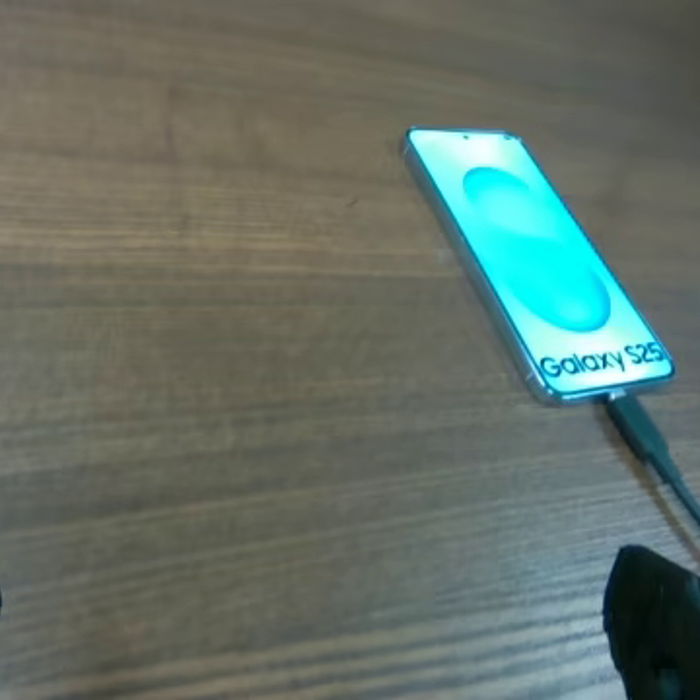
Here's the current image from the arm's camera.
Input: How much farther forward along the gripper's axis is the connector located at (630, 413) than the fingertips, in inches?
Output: 5.1 inches
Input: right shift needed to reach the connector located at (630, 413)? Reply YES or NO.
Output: YES
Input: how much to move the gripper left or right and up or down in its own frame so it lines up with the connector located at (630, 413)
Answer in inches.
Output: right: 4.7 inches and down: 2.0 inches
